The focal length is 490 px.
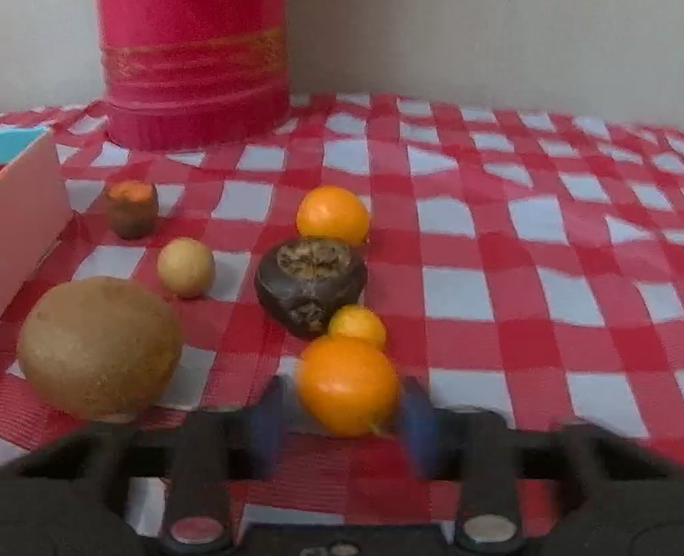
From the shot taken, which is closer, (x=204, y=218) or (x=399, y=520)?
(x=399, y=520)

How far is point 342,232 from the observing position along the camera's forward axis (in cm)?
22.4

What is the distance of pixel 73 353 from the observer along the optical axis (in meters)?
0.14

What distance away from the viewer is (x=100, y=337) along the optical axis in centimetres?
14.2

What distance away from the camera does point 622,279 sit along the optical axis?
228 mm

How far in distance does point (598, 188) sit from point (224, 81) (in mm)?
267

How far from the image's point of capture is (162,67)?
0.967 ft

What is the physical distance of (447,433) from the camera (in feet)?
0.31

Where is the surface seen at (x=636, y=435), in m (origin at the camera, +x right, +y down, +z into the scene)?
(0.110, 0.060, 0.156)

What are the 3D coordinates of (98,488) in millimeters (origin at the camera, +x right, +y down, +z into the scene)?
(-36, 32, 63)

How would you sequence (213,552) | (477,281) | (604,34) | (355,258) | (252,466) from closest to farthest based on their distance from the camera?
(213,552) < (252,466) < (355,258) < (477,281) < (604,34)

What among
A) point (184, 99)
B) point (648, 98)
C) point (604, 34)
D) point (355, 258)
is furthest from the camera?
point (648, 98)

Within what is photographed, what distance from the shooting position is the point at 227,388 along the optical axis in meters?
0.17

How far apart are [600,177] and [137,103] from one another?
334 mm

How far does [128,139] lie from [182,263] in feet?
0.60

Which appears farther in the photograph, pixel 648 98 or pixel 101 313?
pixel 648 98

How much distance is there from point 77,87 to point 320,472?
488mm

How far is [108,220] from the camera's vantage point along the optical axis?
0.24m

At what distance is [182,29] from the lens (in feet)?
0.92

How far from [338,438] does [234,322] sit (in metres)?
0.07

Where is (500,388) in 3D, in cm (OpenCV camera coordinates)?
(5.9, 4.2, 17.8)

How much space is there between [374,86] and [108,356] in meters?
0.38

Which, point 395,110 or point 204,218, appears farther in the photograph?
point 395,110
